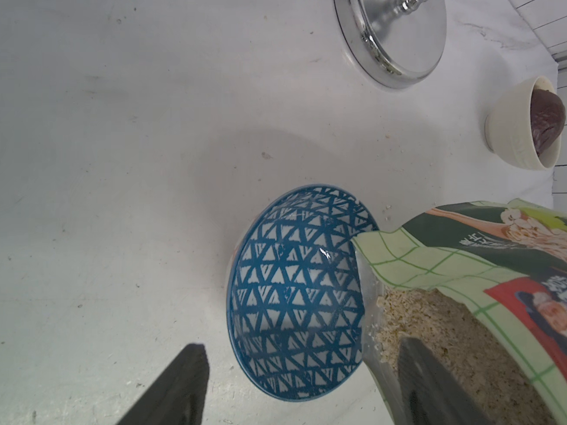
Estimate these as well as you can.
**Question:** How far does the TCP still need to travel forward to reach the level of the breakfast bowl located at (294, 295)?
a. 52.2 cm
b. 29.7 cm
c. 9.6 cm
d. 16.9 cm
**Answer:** c. 9.6 cm

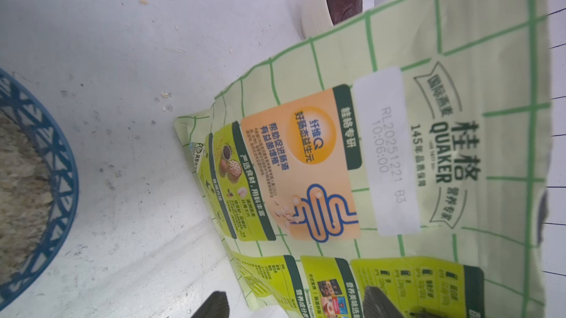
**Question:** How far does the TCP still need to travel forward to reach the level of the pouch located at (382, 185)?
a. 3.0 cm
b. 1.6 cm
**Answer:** b. 1.6 cm

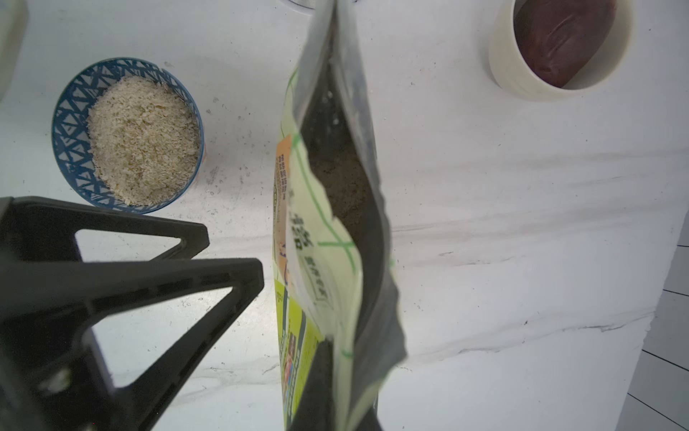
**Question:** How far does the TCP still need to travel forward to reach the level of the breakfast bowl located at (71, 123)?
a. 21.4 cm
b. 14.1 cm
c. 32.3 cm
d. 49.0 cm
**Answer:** b. 14.1 cm

